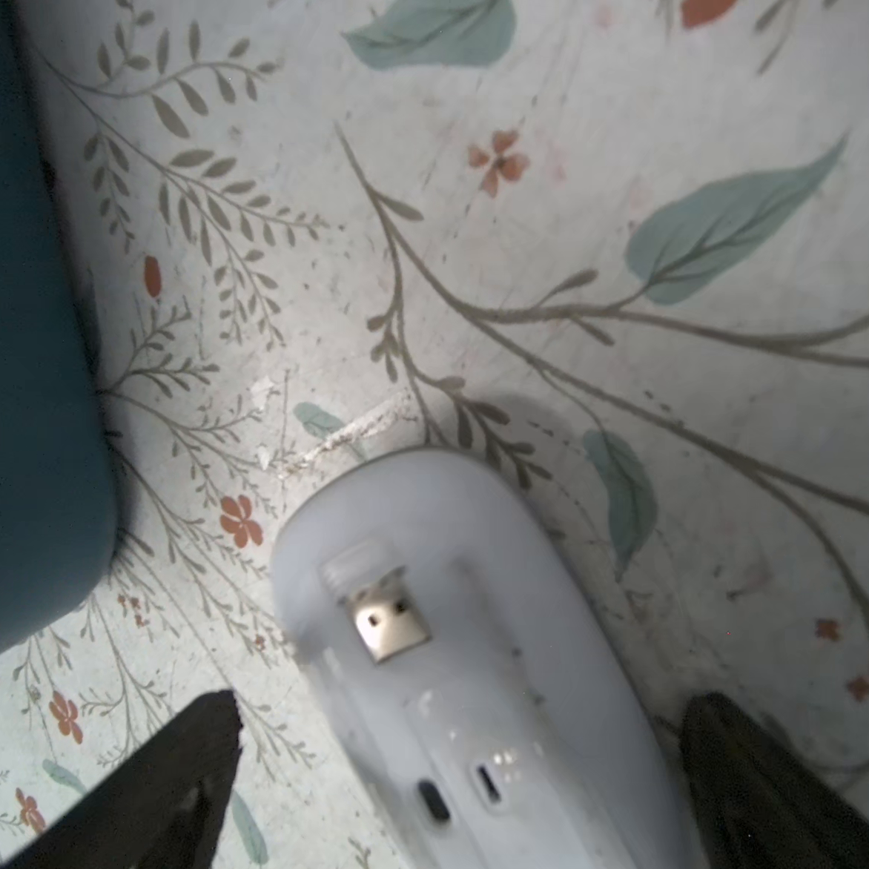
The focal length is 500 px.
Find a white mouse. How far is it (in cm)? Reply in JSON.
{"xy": [455, 656], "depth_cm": 8.7}
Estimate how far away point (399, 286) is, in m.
0.102
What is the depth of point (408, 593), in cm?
8.8
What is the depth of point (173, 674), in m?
0.152
